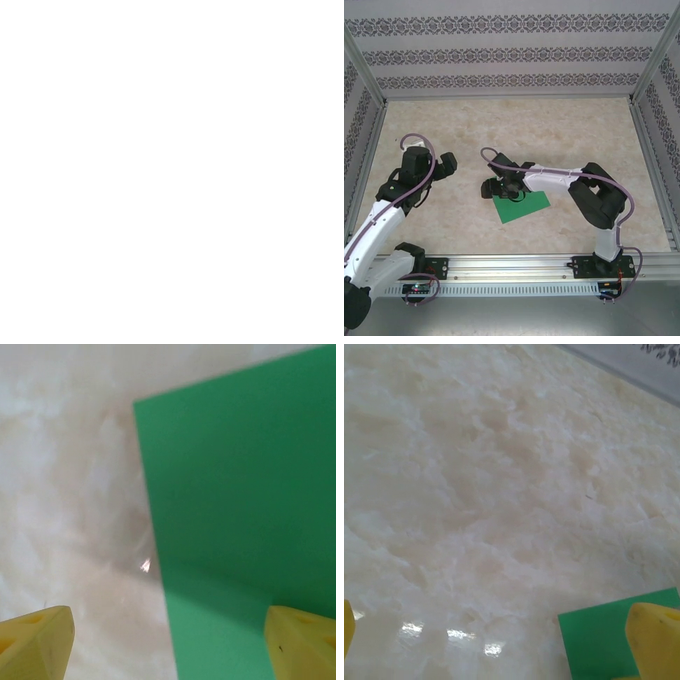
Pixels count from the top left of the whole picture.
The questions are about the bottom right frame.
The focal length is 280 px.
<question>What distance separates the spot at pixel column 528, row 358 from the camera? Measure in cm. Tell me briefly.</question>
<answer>Depth: 42.2 cm.</answer>
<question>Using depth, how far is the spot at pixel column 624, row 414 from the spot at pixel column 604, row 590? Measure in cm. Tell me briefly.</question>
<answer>Around 29.7 cm.</answer>
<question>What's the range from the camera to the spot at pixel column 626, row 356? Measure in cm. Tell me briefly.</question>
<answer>Roughly 50.7 cm from the viewpoint.</answer>
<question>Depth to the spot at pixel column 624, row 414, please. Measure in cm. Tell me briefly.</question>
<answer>Estimated at 46.8 cm.</answer>
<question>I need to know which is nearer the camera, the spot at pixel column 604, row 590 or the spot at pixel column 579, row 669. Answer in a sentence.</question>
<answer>The spot at pixel column 579, row 669 is in front.</answer>
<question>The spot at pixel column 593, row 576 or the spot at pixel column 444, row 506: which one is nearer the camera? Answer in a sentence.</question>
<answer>It looks like the spot at pixel column 444, row 506 is nearer.</answer>
